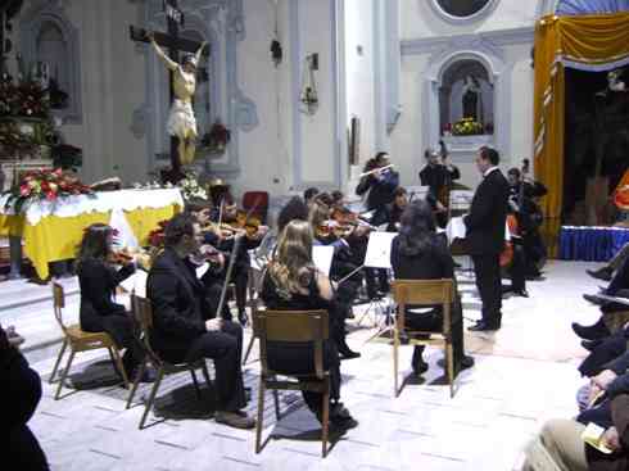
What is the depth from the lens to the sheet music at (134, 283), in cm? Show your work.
Edge pixels: (118, 285), (146, 285)
True size parallel to the image plane ≈ 20.8 cm
Size in the image = 146 - 118 = 28 px
Focal length ≈ 700 px
Distance from the camera = focal length · true size / size in the image = 700 · 20.8 / 28 = 520.0 cm
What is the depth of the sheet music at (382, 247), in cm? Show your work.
Edge pixels: (383, 231), (377, 268)
True size parallel to the image plane ≈ 33.7 cm
Size in the image = √((383 - 377)² + (268 - 231)²) = 37 px
Distance from the camera = focal length · true size / size in the image = 700 · 33.7 / 37 = 637.6 cm
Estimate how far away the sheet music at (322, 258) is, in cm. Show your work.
Edge pixels: (327, 245), (327, 275)
True size parallel to the image plane ≈ 23.7 cm
Size in the image = 275 - 245 = 30 px
Distance from the camera = focal length · true size / size in the image = 700 · 23.7 / 30 = 553.0 cm
